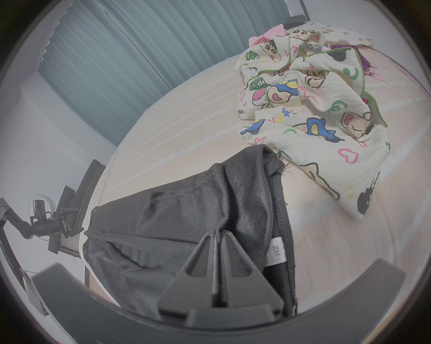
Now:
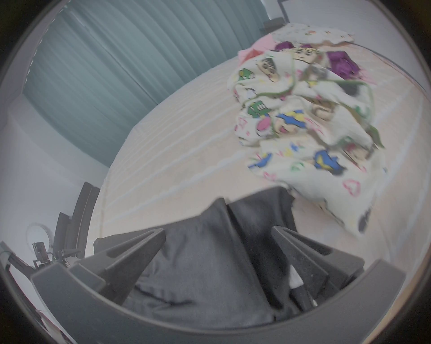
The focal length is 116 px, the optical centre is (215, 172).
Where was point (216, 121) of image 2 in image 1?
[221, 100]
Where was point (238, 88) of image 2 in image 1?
[243, 68]
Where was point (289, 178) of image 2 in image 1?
[278, 140]
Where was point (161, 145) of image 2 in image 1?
[168, 122]
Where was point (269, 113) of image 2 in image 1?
[267, 86]
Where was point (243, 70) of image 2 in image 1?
[249, 52]
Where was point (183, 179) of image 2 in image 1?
[181, 148]
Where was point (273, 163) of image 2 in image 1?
[264, 129]
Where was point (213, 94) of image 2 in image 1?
[224, 79]
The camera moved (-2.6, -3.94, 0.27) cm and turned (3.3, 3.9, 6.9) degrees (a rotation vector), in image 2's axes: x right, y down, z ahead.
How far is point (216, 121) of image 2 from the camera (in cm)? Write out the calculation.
Same point in image 1: (221, 100)
Lens distortion: too large to triangulate
Estimated depth ~ 27.3 cm
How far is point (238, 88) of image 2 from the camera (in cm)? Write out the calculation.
Same point in image 1: (243, 68)
Lens distortion: too large to triangulate
Estimated depth ~ 19.5 cm
